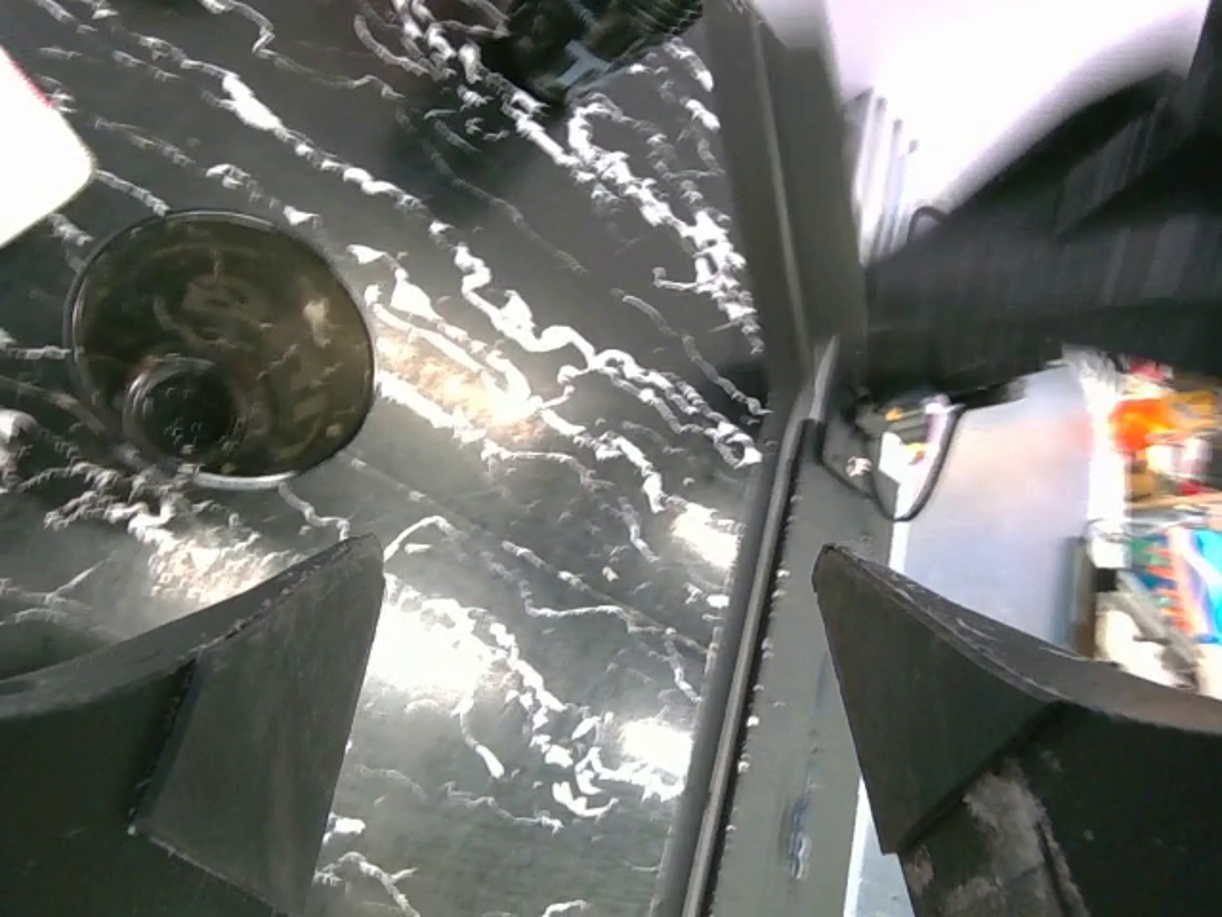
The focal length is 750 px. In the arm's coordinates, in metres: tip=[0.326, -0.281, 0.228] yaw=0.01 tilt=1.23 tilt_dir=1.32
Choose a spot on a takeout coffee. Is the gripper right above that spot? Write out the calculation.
Takeout coffee: pixel (220, 344)
Going straight down, the gripper lands at: (308, 621)
Gap right in the picture ≈ -0.051 m
Gap up in the picture ≈ 0.112 m
Picture right, in the arm's axes = (cos(yaw), sin(yaw)) = (cos(0.01), sin(0.01)) = (1.000, 0.010)
Picture up, in the arm's axes = (-sin(yaw), cos(yaw)) = (-0.010, 1.000)
Move = gap right × picture right + gap up × picture up = -0.051 × (1.000, 0.010) + 0.112 × (-0.010, 1.000) = (-0.052, 0.111) m
Goal = tip + move = (0.326, -0.281) + (-0.052, 0.111) = (0.274, -0.170) m
Distance to move = √((-0.052)² + 0.111²) = 0.123 m
Lined up (within 0.02 m)? 0.123 ≥ 0.02, so no
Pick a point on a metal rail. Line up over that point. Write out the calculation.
Metal rail: pixel (743, 640)
Going straight down, the gripper lands at: (308, 621)
Gap right in the picture ≈ 0.272 m
Gap up in the picture ≈ 0.002 m
Picture right, in the arm's axes = (cos(yaw), sin(yaw)) = (cos(0.01), sin(0.01)) = (1.000, 0.010)
Picture up, in the arm's axes = (-sin(yaw), cos(yaw)) = (-0.010, 1.000)
Move = gap right × picture right + gap up × picture up = 0.272 × (1.000, 0.010) + 0.002 × (-0.010, 1.000) = (0.272, 0.005) m
Goal = tip + move = (0.326, -0.281) + (0.272, 0.005) = (0.598, -0.276) m
Distance to move = √(0.272² + 0.005²) = 0.272 m
Lined up before the move (within 0.02 m)? 0.272 ≥ 0.02, so no
